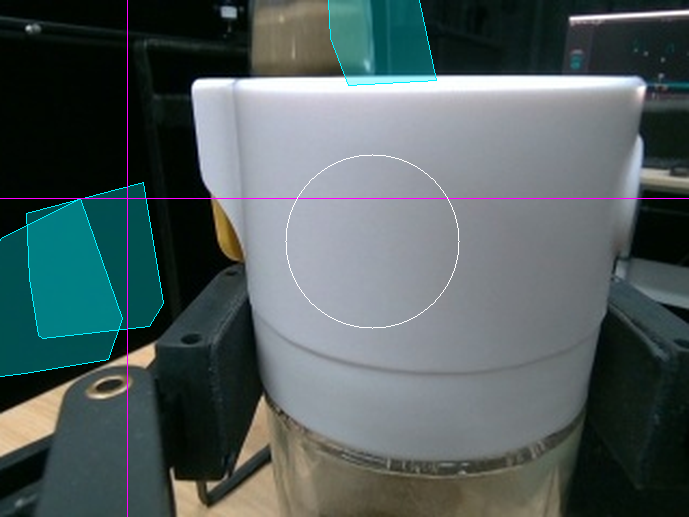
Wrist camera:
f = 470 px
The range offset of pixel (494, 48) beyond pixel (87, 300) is 36.0 inches.
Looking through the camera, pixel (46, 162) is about 37.4 inches away.
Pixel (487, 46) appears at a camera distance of 76.5 inches.
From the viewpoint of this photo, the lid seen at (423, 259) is 2.2 inches away.
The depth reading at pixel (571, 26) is 69.1 inches.
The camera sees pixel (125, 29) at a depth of 41.4 inches.
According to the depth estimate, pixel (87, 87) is 39.3 inches from the camera.
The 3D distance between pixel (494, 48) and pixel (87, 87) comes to 63.9 inches.
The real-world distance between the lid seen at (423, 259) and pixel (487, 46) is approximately 85.7 inches.
